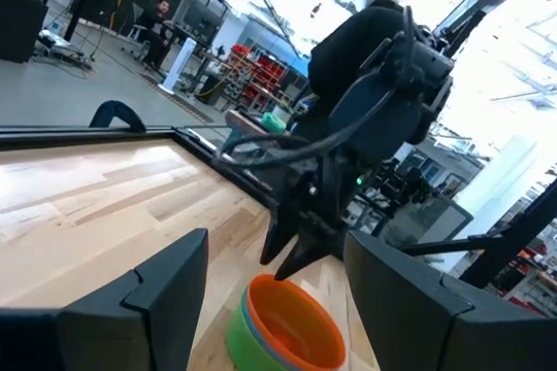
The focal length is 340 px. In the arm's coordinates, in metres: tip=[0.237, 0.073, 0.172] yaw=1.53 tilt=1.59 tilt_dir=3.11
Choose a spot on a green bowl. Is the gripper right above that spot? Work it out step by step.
Green bowl: at (241, 350)
Spot straight below the gripper: below the image
Gap right in the image ≈ 0.089 m
Gap up in the image ≈ 0.158 m
Image right, in the arm's axes = (cos(yaw), sin(yaw)) = (cos(1.53), sin(1.53)) = (0.041, 0.999)
Image up, in the arm's axes = (-sin(yaw), cos(yaw)) = (-0.999, 0.041)
Move = gap right * image right + gap up * image up = 0.089 * (0.041, 0.999) + 0.158 * (-0.999, 0.041) = (-0.154, 0.095) m
New position = tip + move = (0.237, 0.073) + (-0.154, 0.095) = (0.083, 0.168) m
Distance to move = sqrt((-0.154)^2 + 0.095^2) = 0.181 m
Lined up (within 0.02 m)? 0.181 >= 0.02, so no
